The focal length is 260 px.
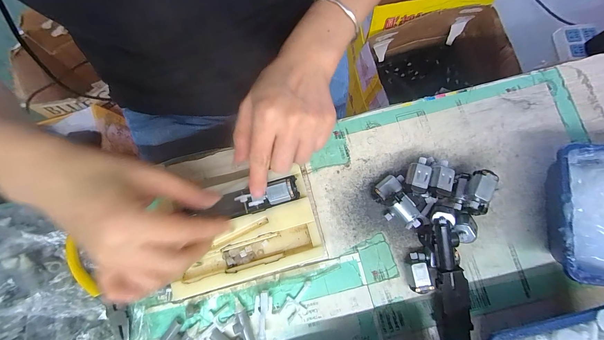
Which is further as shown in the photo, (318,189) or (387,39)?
(387,39)

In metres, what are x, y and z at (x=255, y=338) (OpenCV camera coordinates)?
(-0.043, 0.154, 0.235)

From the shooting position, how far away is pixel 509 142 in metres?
0.258

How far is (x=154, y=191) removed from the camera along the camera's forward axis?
7.00 inches

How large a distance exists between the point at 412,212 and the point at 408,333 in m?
0.113

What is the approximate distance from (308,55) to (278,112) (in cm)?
6.3

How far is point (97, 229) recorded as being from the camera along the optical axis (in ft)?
0.487

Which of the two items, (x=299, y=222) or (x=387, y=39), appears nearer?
(x=299, y=222)

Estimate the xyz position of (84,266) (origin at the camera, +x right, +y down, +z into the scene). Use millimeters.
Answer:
(-200, 88, 236)

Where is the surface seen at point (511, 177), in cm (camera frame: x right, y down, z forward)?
(20.6, 0.7, 25.3)

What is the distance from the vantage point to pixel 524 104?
0.864ft

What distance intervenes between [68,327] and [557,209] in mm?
448

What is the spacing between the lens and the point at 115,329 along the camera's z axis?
23.1 centimetres

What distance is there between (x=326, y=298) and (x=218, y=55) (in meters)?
0.262

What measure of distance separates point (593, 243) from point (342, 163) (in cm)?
21.3

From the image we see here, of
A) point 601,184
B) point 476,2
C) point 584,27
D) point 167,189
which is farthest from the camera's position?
point 584,27

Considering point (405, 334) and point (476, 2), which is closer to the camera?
point (405, 334)

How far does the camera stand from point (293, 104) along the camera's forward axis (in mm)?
199

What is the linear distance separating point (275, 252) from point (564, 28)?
0.961m

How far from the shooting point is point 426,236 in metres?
0.227

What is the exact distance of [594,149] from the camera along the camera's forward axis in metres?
0.210

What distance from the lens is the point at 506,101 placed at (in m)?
0.264

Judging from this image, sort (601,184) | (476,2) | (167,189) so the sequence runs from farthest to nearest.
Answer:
(476,2) > (601,184) > (167,189)
